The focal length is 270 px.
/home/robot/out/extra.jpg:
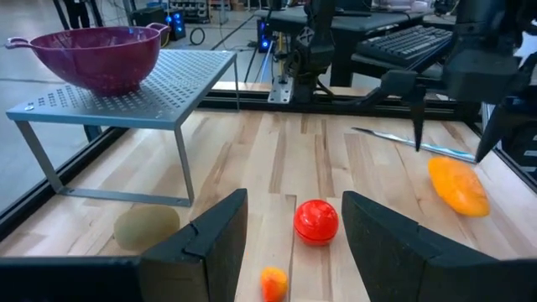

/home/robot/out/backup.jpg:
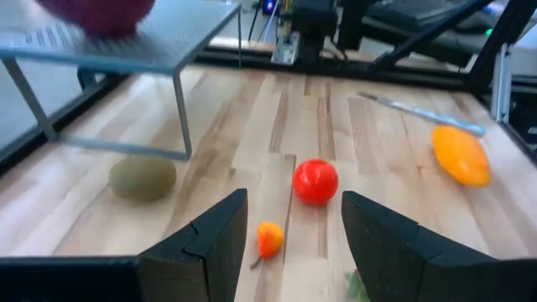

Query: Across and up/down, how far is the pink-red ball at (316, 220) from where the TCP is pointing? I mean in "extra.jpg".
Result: 42 mm to the right, 125 mm down
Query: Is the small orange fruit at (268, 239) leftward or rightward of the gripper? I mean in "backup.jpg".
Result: left
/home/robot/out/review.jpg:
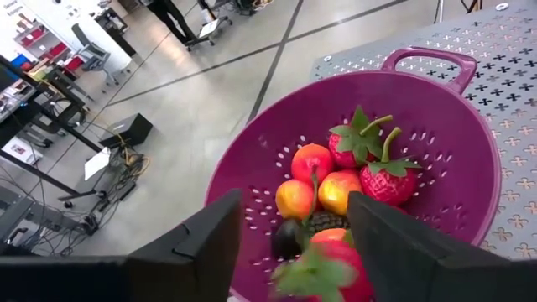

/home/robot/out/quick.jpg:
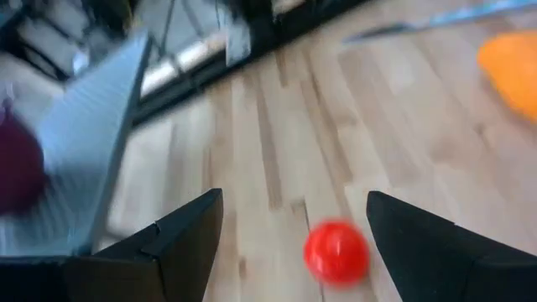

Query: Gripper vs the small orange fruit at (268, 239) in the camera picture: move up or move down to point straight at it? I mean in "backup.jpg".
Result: down
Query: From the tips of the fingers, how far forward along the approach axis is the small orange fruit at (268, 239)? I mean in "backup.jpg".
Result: about 124 mm
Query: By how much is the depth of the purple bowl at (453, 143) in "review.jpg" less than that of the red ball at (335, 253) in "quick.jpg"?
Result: 77 mm
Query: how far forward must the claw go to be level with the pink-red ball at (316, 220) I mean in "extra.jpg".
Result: about 173 mm
